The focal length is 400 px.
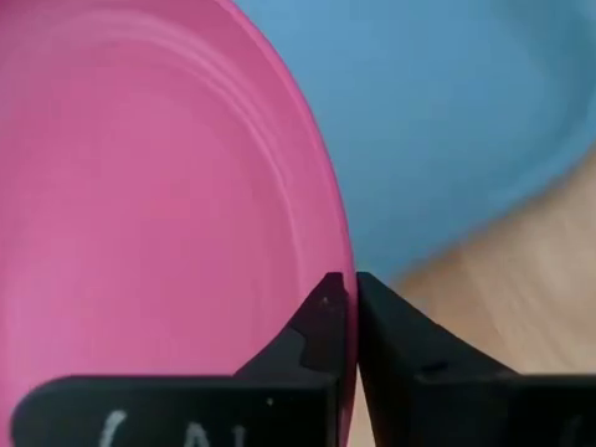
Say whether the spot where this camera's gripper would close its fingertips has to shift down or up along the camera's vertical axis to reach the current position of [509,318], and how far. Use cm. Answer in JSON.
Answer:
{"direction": "down", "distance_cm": 3.0}

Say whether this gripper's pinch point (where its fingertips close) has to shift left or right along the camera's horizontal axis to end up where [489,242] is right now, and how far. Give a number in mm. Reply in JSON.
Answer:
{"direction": "right", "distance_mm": 93}

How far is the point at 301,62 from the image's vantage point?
1.088 feet

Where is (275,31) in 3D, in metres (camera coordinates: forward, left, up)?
(0.357, 0.020, 0.170)

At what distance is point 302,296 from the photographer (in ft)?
0.39

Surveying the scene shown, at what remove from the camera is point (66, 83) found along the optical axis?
0.529 feet

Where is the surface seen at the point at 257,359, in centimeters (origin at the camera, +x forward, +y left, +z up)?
(6.2, 0.6, -2.1)

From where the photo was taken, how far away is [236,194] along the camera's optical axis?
0.431ft

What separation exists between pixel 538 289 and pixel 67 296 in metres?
0.22

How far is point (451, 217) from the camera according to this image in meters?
0.23

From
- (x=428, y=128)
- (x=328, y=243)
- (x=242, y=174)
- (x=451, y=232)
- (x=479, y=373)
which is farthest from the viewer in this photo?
(x=428, y=128)

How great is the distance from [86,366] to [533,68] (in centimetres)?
26.2

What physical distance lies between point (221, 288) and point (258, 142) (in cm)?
4.9

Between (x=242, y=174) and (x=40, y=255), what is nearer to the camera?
(x=242, y=174)

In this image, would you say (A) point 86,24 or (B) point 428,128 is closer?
(A) point 86,24

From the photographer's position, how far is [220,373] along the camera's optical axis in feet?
0.43

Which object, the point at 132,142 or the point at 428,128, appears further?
the point at 428,128

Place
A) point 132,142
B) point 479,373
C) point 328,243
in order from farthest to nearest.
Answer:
point 132,142 > point 328,243 > point 479,373

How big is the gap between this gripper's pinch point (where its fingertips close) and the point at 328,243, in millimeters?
16

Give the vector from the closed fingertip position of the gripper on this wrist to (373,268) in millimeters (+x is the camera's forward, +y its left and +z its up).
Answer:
(151, -35, -10)

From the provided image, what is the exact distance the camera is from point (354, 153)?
0.934ft

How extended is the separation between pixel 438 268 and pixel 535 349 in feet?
0.21

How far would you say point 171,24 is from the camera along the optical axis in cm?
13.5

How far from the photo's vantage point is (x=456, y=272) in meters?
0.23

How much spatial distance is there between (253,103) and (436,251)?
143 mm

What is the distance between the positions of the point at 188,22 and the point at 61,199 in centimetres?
8.8

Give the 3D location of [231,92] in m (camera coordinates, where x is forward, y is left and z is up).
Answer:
(0.128, 0.021, 0.041)
